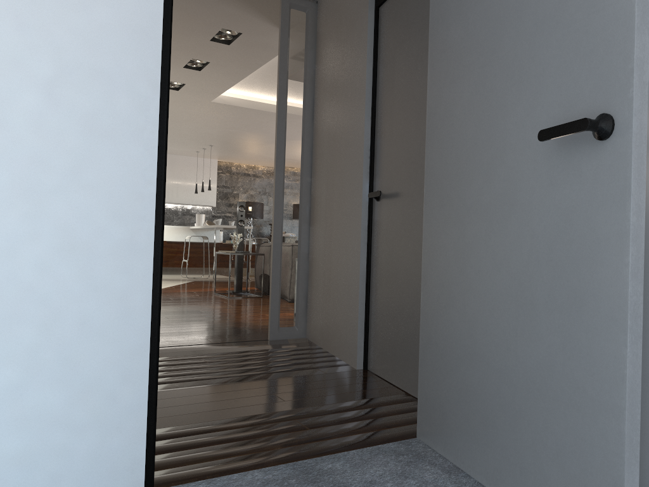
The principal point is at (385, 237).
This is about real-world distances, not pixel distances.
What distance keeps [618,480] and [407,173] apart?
1.80 metres

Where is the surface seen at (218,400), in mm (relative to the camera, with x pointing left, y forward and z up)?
(724, 2407, -701)

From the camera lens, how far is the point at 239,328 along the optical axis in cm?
449

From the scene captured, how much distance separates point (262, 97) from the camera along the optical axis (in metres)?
7.62

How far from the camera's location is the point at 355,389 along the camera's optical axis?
8.78ft

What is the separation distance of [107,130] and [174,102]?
21.1 feet

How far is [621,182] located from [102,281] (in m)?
1.25

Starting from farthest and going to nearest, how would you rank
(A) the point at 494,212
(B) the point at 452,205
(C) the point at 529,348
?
(B) the point at 452,205
(A) the point at 494,212
(C) the point at 529,348

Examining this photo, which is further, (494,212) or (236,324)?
(236,324)

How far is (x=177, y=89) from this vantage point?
22.1 feet

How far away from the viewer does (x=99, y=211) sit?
1.40 metres

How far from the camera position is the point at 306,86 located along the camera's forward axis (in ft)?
13.5

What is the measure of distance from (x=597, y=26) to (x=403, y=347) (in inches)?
70.3

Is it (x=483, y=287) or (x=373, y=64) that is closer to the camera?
(x=483, y=287)

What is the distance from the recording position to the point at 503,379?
1543 millimetres

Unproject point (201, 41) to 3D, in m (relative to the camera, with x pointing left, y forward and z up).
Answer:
(1.67, 5.06, 1.78)

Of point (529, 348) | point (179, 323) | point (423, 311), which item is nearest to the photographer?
point (529, 348)

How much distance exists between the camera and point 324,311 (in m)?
3.71

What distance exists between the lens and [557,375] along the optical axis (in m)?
1.35

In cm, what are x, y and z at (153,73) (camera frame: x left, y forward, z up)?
(61, 147, 43)

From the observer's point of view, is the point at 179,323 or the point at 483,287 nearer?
the point at 483,287

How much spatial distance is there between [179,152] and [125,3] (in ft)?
34.9

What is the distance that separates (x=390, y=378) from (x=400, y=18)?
72.2 inches
